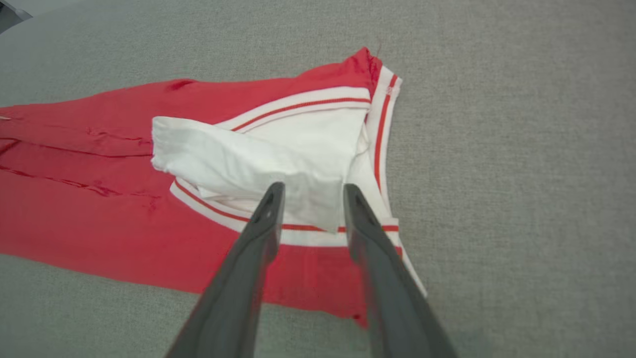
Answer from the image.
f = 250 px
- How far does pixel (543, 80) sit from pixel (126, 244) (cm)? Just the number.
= 32.2
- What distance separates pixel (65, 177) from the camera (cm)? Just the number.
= 21.4
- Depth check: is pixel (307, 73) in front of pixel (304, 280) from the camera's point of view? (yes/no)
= No.
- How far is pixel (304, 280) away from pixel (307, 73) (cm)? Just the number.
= 14.1
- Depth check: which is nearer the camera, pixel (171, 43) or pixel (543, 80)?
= pixel (543, 80)
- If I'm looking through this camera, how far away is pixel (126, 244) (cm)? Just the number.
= 17.8
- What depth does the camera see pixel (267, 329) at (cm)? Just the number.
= 15.6
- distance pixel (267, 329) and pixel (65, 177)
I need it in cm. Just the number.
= 23.1
